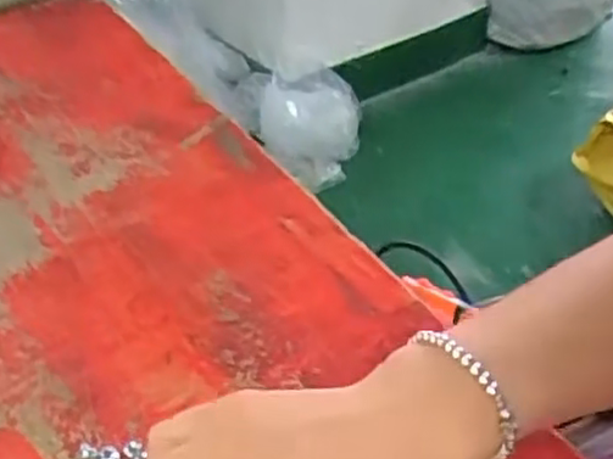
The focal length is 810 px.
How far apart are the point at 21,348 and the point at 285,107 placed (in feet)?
4.821

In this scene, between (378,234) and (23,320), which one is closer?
(23,320)

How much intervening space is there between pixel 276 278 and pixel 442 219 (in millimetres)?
1352

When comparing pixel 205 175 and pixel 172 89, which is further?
pixel 172 89

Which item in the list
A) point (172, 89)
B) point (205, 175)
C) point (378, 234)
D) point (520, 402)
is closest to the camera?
point (520, 402)

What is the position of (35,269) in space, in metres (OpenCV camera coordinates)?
(-0.163, 0.025, 0.493)

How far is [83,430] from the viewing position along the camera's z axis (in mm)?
403

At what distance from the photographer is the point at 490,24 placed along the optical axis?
7.517 ft

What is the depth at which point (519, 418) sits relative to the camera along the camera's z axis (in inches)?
11.38

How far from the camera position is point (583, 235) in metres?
1.848

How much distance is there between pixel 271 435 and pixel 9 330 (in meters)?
0.236

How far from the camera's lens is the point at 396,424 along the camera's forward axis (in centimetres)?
28.2

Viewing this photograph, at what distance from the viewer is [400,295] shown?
1.524 feet

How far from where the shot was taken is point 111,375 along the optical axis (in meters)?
0.429

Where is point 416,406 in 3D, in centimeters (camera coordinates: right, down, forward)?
(3.9, 6.3, 28.6)

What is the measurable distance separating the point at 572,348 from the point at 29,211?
374 mm

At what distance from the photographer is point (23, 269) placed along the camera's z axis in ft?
1.628

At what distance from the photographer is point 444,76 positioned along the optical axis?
7.525ft

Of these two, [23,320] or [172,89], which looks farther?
[172,89]

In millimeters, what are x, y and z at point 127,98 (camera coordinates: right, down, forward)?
(-138, -100, 637)

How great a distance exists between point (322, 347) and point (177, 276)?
10.2 centimetres

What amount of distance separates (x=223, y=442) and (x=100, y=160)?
0.343 meters

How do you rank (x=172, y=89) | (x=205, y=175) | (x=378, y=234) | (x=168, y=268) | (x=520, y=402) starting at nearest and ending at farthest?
(x=520, y=402)
(x=168, y=268)
(x=205, y=175)
(x=172, y=89)
(x=378, y=234)
